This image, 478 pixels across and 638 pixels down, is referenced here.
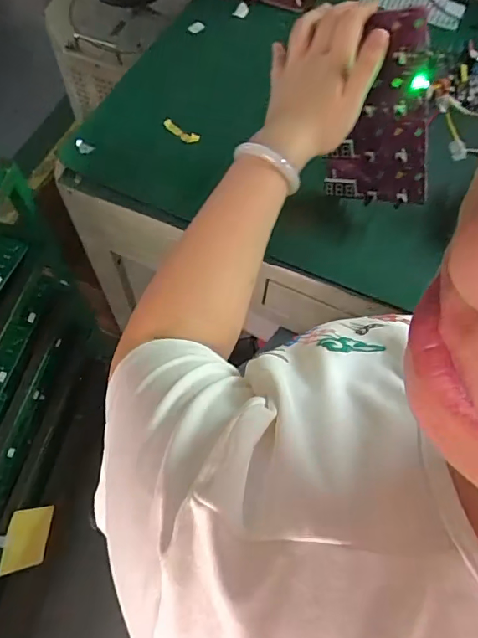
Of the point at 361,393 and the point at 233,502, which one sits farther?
the point at 361,393

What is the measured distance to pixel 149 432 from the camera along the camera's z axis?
238mm

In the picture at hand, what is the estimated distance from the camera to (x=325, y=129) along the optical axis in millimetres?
399

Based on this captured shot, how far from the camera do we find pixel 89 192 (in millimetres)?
572

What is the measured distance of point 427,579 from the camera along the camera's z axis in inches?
5.81

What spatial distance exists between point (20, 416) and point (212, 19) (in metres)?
0.686

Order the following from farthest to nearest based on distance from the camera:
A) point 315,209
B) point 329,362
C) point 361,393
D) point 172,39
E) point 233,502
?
point 172,39 → point 315,209 → point 329,362 → point 361,393 → point 233,502

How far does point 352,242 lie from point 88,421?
0.714 m

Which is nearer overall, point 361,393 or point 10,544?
point 361,393

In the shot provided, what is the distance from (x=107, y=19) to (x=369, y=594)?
103.5cm

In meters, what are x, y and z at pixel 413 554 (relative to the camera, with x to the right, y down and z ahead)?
(0.055, 0.074, 0.152)

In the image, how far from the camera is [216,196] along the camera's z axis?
1.318ft

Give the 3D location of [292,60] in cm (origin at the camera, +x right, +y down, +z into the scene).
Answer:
(4.7, -22.8, 42.3)

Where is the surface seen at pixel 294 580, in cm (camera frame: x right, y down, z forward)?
(1.7, 8.0, 14.6)

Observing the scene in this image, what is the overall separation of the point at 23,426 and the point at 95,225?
390 mm

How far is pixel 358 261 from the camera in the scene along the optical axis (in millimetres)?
572

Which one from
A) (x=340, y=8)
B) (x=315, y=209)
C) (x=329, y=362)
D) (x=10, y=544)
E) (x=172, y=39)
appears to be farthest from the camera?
(x=10, y=544)

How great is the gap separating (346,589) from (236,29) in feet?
2.411

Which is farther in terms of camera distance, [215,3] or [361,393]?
[215,3]

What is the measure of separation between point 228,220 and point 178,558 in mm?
292

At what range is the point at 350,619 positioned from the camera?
0.460 ft

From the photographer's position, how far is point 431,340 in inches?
4.05

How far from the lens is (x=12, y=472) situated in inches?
31.34
